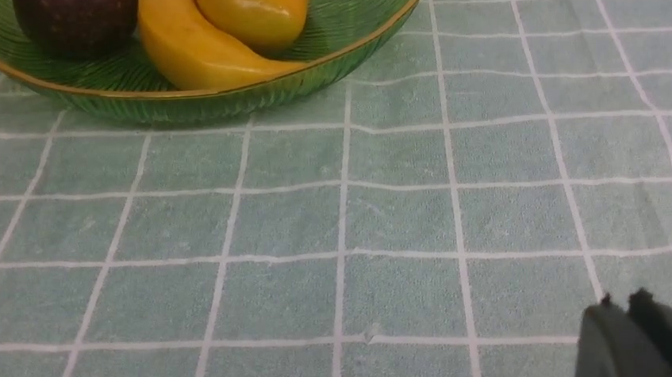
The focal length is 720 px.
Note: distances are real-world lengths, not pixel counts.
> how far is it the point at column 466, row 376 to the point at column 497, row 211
roughly 0.080 meters
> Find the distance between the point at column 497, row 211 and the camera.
roughly 0.299 meters
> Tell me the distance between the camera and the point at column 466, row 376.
roughly 0.245 meters
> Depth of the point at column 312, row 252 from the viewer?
roughly 0.291 meters
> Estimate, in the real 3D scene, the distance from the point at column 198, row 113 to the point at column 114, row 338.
roughly 0.113 meters
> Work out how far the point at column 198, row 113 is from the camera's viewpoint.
roughly 0.334 meters
